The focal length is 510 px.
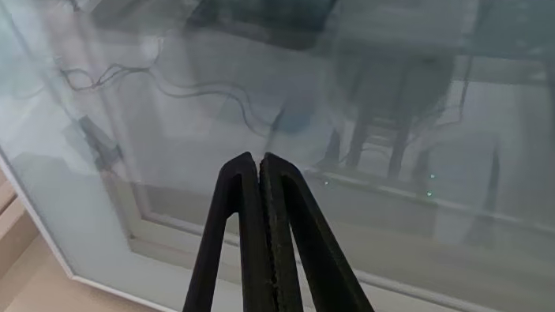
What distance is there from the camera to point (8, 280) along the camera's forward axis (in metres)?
0.35

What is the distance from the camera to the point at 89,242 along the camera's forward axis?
292mm

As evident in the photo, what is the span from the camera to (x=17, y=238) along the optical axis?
1.201ft

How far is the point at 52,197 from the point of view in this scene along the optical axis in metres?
0.27

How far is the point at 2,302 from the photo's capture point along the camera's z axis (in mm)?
343

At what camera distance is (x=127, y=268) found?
0.30m

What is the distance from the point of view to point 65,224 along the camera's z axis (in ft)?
0.93

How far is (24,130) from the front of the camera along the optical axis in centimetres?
23.4
